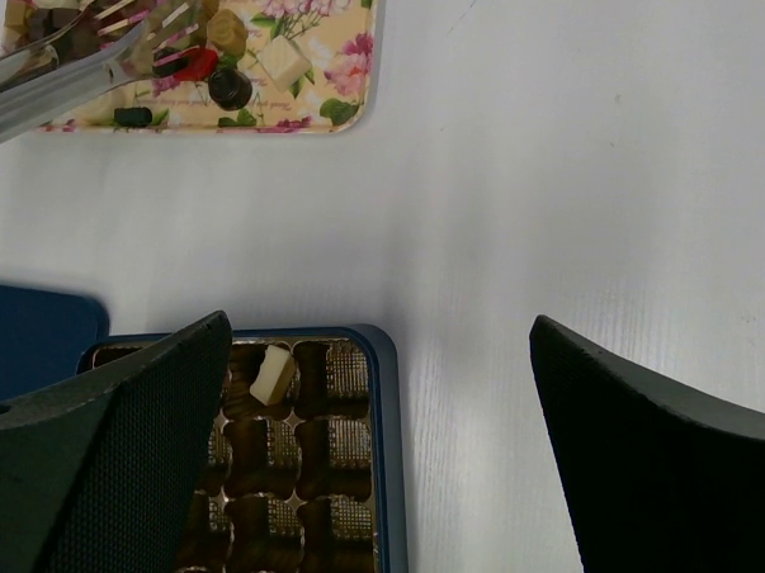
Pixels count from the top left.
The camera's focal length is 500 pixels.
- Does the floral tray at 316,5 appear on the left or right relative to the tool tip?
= left
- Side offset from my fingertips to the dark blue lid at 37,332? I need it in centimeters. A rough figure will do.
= left 26
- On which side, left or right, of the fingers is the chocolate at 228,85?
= left
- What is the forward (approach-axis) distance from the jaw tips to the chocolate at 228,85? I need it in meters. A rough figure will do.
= 0.22
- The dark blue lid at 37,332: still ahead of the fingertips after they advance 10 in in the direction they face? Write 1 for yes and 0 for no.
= 0
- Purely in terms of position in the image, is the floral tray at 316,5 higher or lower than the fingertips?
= higher
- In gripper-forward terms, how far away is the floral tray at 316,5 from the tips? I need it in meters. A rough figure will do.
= 0.27
